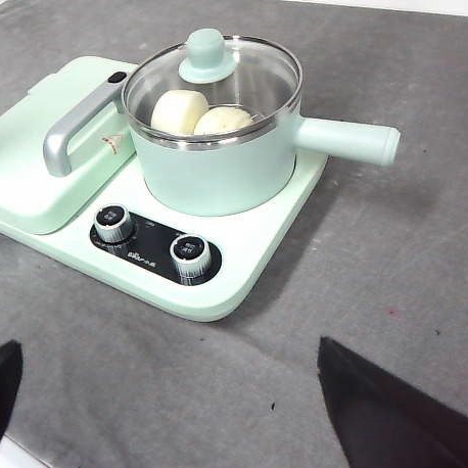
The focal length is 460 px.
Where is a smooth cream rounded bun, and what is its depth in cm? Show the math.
Location: (178, 109)
Edges: (155, 105), (201, 116)
Size in the image = sqrt((201 - 155)**2 + (116 - 105)**2) = 47 px
Actual size ~ 4.4 cm
Distance from the camera = focal length * actual size / size in the image = 460 * 4.4 / 47 = 43.1 cm
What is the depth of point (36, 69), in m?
0.785
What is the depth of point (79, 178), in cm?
44.7
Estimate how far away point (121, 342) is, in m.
0.417
